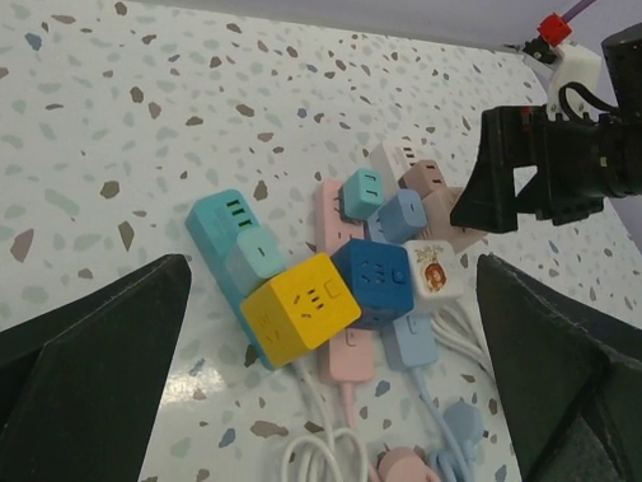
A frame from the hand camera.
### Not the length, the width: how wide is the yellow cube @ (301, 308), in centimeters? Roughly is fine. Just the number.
6

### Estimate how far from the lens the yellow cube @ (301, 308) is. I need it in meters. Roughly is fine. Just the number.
0.36

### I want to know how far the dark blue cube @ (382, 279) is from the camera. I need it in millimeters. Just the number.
415

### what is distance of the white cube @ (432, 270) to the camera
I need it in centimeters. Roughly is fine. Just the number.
45

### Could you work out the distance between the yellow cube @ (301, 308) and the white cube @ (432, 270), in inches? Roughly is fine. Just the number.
6

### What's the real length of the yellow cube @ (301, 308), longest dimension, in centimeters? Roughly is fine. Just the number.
8

